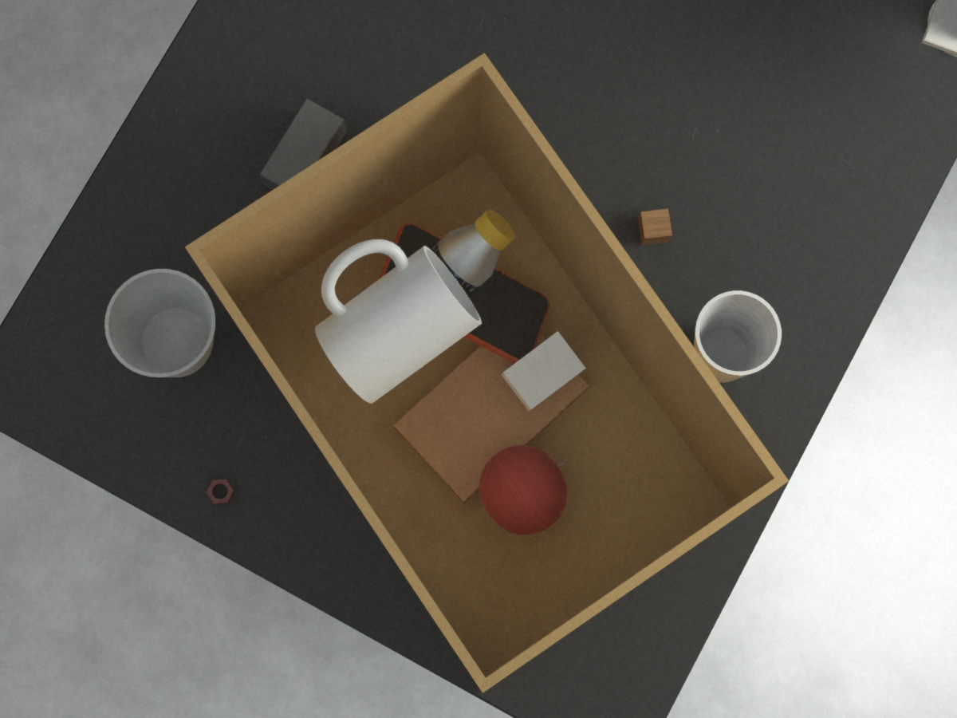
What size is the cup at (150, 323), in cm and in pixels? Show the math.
Real size ~ 9.0 cm
Edge pixels: (104, 323), (214, 323)
Apparent size = 214 - 104 = 110 px
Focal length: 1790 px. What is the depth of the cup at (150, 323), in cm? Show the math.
Depth = focal length * real size / apparent size = 1790 * 9.0 / 110 = 146.5 cm
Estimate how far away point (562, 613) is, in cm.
145.4
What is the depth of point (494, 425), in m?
1.461
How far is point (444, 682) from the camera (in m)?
2.163
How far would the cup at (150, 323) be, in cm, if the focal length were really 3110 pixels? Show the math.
Depth = focal length * real size / apparent size = 3110 * 9.0 / 110 = 254.5 cm
